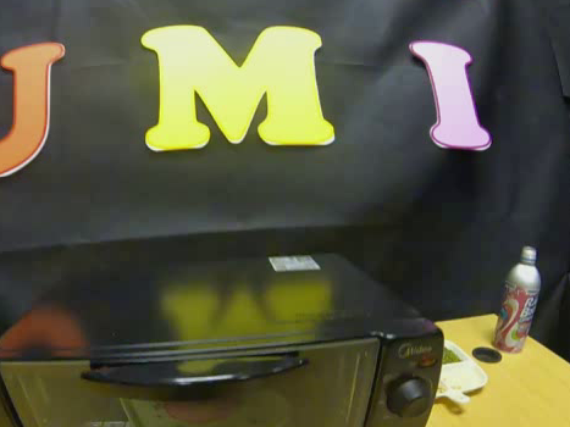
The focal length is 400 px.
### What distance separates the surface at column 442, row 121 from the camera? Use a full sentence.
The scene depth at the surface at column 442, row 121 is 72.6 centimetres.

### Is the surface at column 259, row 310 or is the surface at column 77, row 345 the farther one from the camera? Use a full sentence.
Of the surface at column 259, row 310 and the surface at column 77, row 345, the one sitting further away is the surface at column 259, row 310.

### Which one's nearer, the surface at column 140, row 381 or the surface at column 354, row 369? Use a full sentence.
In the comparison between the surface at column 140, row 381 and the surface at column 354, row 369, the closer to the camera is the surface at column 140, row 381.

